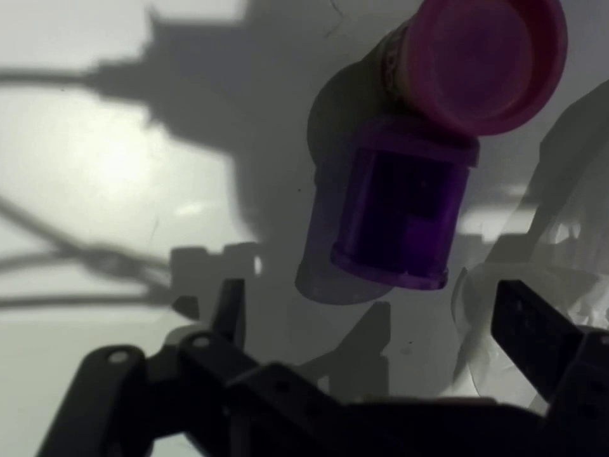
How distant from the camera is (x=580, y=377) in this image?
9.7 cm

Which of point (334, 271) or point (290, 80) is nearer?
point (290, 80)

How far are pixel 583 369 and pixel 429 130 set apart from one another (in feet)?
0.282

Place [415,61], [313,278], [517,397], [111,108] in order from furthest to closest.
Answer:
[517,397], [313,278], [111,108], [415,61]

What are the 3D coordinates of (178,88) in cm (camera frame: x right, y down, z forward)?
(-4.9, -5.5, 18.0)

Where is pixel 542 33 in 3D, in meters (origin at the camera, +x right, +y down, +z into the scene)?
(0.072, -0.059, 0.146)

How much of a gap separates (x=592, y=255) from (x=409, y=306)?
7.7 cm

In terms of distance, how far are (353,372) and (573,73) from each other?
16.9 cm

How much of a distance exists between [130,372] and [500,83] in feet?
0.442

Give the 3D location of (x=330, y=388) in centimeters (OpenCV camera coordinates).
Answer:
(1.2, 7.7, 22.3)

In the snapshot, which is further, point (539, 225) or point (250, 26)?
point (539, 225)

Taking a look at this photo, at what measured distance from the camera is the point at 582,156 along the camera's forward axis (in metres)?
0.224

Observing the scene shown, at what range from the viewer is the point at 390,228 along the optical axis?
17.0 cm

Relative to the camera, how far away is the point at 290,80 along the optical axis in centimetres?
18.8

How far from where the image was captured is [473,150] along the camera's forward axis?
0.165 meters

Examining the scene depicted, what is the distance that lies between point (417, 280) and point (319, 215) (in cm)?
5.3

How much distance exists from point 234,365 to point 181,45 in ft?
0.421

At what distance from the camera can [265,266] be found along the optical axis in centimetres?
20.3

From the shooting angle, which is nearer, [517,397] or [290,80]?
[290,80]

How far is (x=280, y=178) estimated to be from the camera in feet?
0.643

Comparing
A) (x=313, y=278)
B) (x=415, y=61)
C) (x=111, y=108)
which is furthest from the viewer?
(x=313, y=278)

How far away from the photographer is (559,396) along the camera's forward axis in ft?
0.298

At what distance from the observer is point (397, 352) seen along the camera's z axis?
227 millimetres
